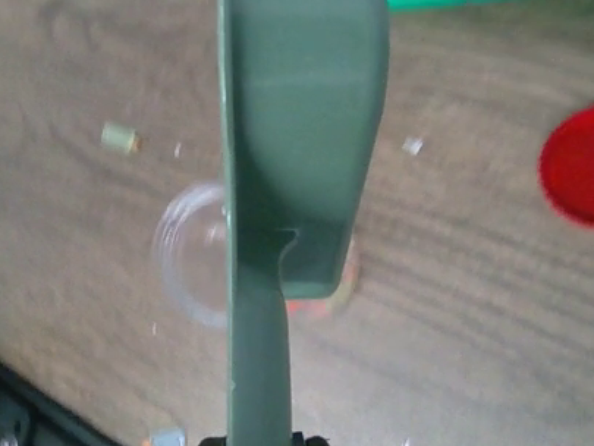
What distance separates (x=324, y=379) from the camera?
1.173ft

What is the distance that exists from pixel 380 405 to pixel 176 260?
0.554 ft

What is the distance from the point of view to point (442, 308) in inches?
13.30

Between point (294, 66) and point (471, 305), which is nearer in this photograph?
point (294, 66)

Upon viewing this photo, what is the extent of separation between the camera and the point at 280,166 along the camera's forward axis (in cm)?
9.0

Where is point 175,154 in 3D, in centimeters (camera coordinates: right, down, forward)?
(-8.8, -4.9, 41.1)

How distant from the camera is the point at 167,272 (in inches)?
15.65

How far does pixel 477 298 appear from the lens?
1.088 feet

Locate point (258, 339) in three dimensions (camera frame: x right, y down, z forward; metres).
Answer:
(-0.006, 0.018, 0.086)

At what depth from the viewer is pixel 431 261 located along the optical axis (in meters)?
0.342

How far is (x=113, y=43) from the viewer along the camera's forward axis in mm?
439

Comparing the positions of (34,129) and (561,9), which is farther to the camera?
(34,129)

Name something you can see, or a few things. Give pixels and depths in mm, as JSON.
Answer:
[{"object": "flat green scoop", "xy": [299, 88], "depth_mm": 81}]

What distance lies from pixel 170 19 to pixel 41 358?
0.281m

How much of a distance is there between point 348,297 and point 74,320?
0.220 m

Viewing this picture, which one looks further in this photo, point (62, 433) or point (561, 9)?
point (62, 433)

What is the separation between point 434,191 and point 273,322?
273 mm

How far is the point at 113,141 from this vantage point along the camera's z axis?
16.94 inches
